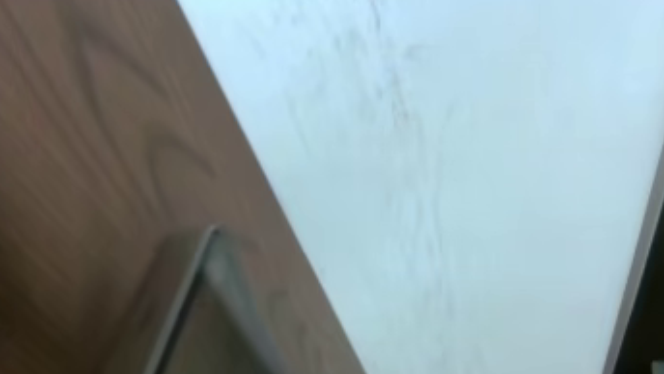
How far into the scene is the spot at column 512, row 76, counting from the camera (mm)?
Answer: 475mm from the camera.
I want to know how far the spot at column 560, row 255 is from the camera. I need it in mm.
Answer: Estimated at 656mm.
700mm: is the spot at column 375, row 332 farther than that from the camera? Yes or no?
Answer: Yes.
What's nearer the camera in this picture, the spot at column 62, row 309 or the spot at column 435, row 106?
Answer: Going with the spot at column 62, row 309.
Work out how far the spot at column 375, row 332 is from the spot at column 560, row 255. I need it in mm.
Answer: The distance is about 316mm.
